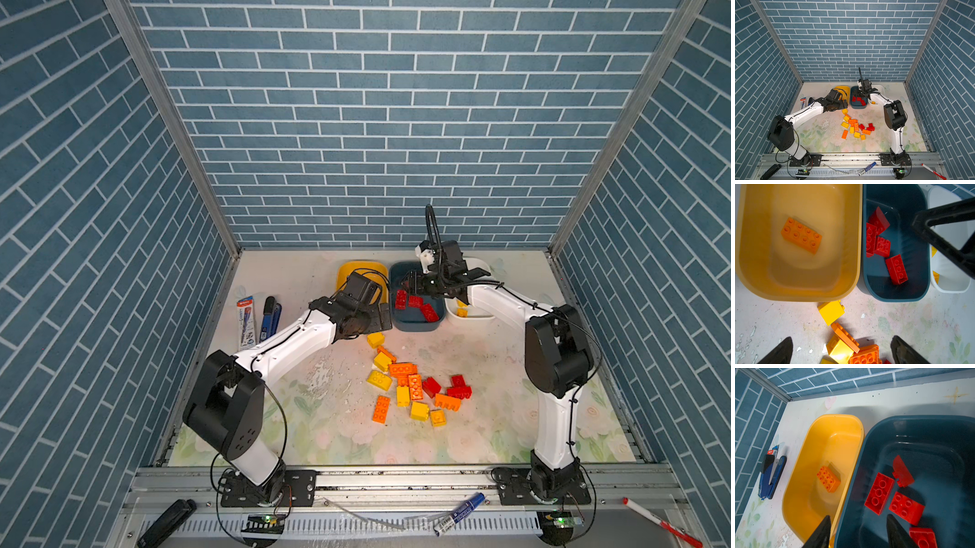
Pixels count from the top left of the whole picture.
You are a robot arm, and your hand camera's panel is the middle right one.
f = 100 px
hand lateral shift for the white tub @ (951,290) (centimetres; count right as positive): +28.2
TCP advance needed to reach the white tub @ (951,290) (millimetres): 157
